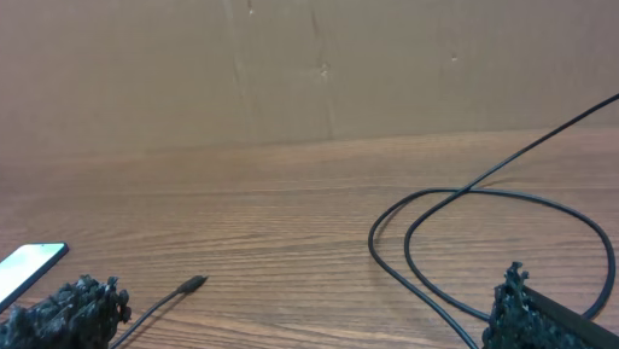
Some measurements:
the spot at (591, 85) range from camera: 51.5 cm
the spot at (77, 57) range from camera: 71.4 cm
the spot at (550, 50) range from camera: 50.9 cm
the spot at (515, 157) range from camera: 49.5 cm
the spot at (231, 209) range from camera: 51.3 cm
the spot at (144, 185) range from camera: 63.0 cm
